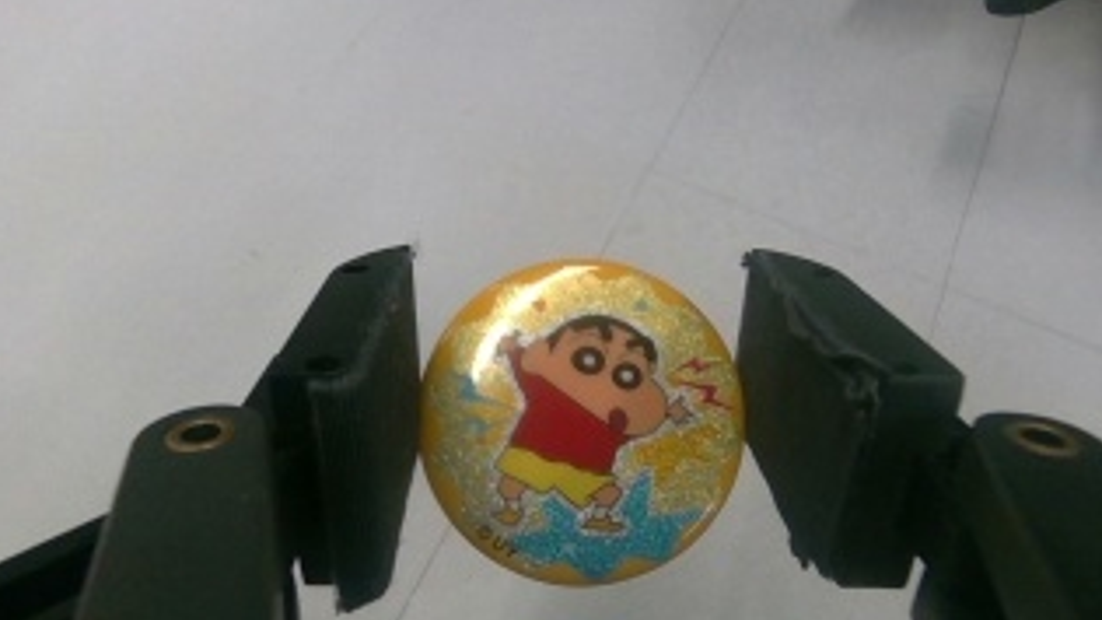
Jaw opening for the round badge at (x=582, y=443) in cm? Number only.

3.8

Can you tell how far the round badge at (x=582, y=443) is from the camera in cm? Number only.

8.9

